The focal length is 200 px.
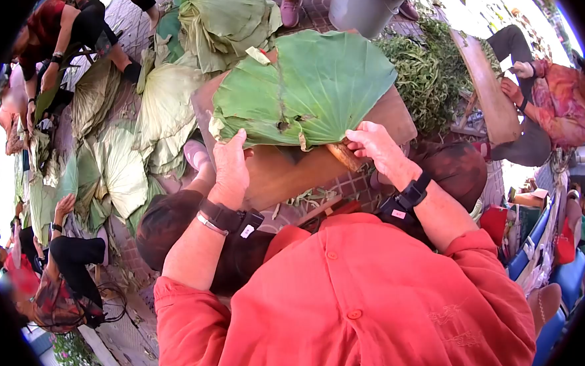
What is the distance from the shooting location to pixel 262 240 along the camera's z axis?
1.394 ft

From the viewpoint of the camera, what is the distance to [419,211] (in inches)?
11.60

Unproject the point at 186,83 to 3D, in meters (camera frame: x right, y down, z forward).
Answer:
(-0.390, -0.358, 0.608)

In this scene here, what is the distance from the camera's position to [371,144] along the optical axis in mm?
321

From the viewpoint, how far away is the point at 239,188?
1.050 feet

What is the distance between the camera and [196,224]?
286 mm

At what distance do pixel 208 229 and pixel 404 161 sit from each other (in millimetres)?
325

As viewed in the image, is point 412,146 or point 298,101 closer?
point 298,101

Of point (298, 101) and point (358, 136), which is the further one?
point (298, 101)

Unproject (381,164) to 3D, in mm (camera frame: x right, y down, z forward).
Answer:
(152, -31, 326)

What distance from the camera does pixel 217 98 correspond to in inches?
16.22

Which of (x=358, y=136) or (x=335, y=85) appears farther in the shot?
(x=335, y=85)

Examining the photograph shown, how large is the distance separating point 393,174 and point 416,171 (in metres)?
0.04

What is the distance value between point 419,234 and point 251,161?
37.8cm

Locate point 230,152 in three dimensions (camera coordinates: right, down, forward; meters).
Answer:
(-0.101, -0.049, 0.319)

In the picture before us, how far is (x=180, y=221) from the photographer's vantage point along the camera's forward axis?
12.91 inches

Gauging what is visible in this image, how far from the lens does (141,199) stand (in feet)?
2.17

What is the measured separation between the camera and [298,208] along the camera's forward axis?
2.353ft

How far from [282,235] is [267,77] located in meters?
0.34

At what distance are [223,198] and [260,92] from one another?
0.815 ft

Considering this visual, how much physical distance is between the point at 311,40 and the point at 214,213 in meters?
0.44

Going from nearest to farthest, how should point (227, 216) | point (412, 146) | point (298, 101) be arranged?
point (227, 216) < point (298, 101) < point (412, 146)

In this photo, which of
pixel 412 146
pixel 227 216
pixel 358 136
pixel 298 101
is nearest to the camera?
pixel 227 216
